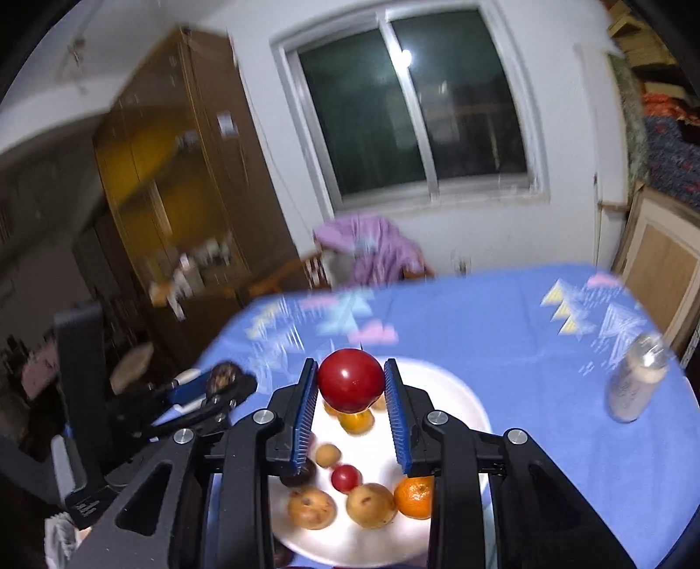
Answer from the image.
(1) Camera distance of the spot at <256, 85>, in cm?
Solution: Around 102.9cm.
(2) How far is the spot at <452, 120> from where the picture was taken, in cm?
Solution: Around 103.7cm.
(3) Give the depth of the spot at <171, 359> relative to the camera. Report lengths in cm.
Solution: Around 156.6cm.
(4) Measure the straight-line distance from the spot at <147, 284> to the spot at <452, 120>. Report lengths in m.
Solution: Around 2.197m.
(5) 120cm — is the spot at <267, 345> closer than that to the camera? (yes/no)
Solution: Yes.
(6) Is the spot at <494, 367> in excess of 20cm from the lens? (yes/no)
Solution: Yes.
